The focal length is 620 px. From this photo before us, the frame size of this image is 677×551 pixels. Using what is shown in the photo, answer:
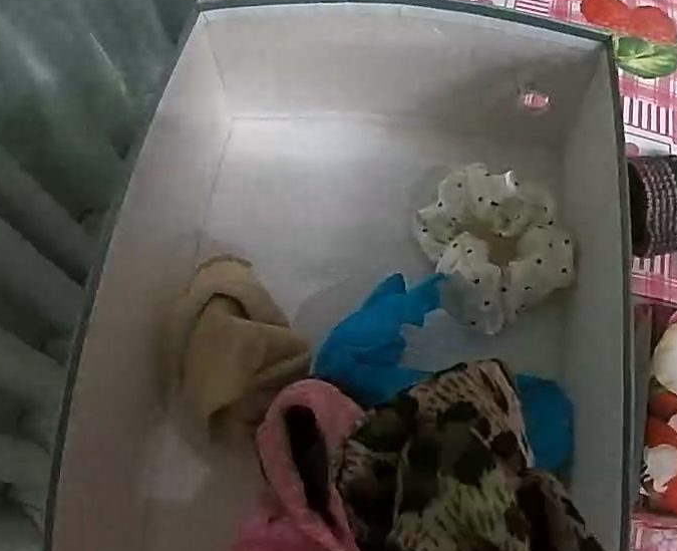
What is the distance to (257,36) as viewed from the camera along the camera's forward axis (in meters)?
0.305

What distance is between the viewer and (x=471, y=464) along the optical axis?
3.71 inches

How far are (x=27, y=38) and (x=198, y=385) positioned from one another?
0.645 m

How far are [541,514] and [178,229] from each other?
0.256 metres

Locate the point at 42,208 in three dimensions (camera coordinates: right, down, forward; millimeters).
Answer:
(-418, -104, 794)

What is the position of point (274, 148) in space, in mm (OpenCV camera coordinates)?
(-40, -75, 361)

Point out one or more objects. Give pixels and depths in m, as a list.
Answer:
- beige cloth (229, 338): 0.258 m
- blue glove (374, 333): 0.276 m
- open white box (324, 82): 0.337 m
- pink sock (294, 454): 0.234 m
- white dotted scrunchie (496, 248): 0.292 m

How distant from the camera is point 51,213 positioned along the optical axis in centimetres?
81.8

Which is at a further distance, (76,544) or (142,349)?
(142,349)

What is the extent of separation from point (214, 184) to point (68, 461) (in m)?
0.191

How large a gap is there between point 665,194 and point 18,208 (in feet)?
2.468

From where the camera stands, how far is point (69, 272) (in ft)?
2.989

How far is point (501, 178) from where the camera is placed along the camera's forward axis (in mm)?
280

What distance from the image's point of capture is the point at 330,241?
1.095 feet

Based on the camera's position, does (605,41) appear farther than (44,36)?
No

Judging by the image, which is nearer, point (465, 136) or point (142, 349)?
point (142, 349)

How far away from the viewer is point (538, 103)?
12.58 inches

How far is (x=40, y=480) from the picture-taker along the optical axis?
835 millimetres
